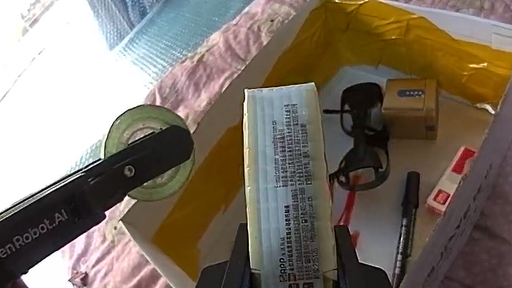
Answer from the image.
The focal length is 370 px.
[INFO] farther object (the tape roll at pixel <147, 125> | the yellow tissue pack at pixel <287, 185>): the tape roll
